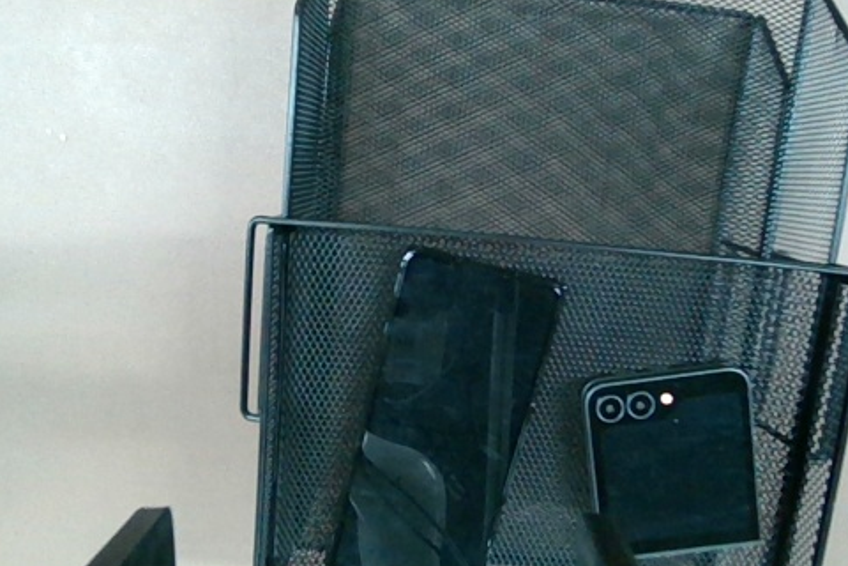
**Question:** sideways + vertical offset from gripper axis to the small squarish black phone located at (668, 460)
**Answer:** The sideways and vertical offset from the gripper's axis to the small squarish black phone located at (668, 460) is 0.118 metres right and 0.034 metres down.

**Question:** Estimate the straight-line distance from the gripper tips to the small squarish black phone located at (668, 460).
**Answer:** The small squarish black phone located at (668, 460) sits 0.179 metres from the gripper's fingertips.

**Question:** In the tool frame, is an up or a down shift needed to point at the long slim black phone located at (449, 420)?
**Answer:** To aim directly at the long slim black phone located at (449, 420), the end effector must shift, in its own frame, down.

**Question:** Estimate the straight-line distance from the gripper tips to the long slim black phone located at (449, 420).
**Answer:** The long slim black phone located at (449, 420) sits 0.152 metres from the gripper's fingertips.

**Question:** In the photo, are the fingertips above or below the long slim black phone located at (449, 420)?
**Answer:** In the photo, the fingertips are below the long slim black phone located at (449, 420).

